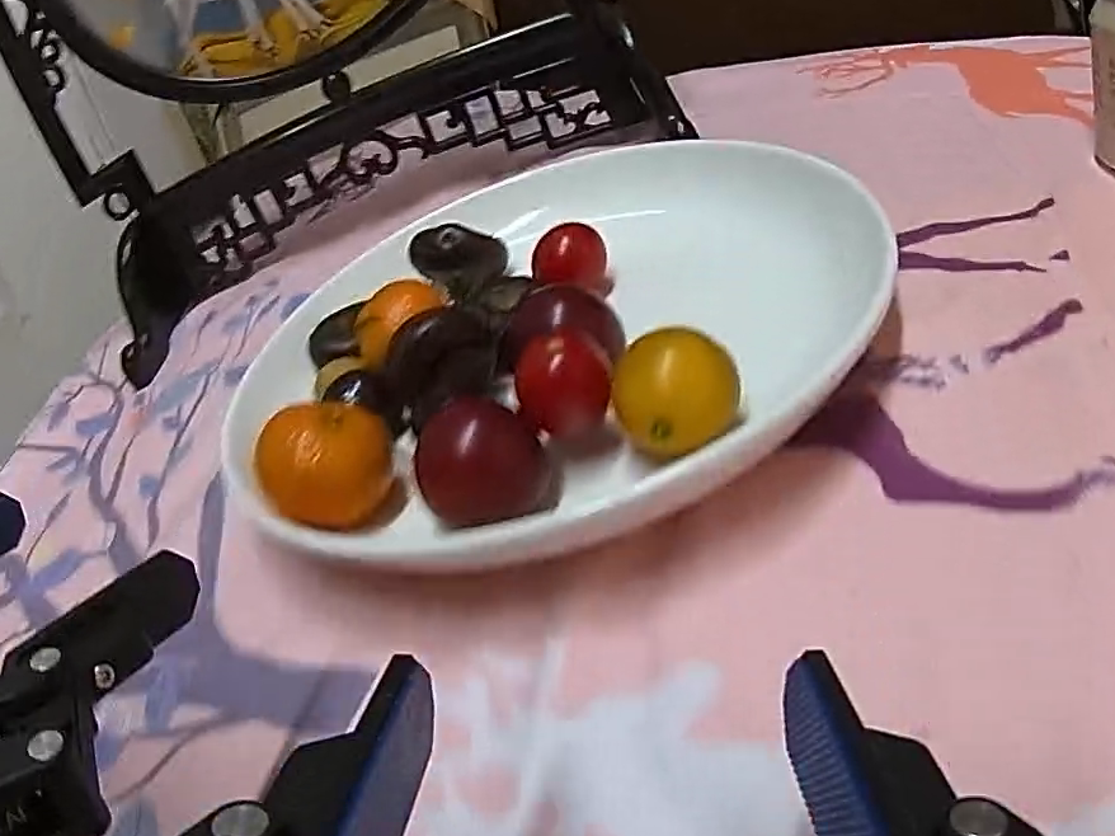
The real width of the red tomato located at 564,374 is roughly 3 centimetres.
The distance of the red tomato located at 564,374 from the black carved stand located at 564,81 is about 31 centimetres.
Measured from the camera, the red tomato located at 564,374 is 22 centimetres away.
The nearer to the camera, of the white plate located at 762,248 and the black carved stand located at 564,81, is the white plate.
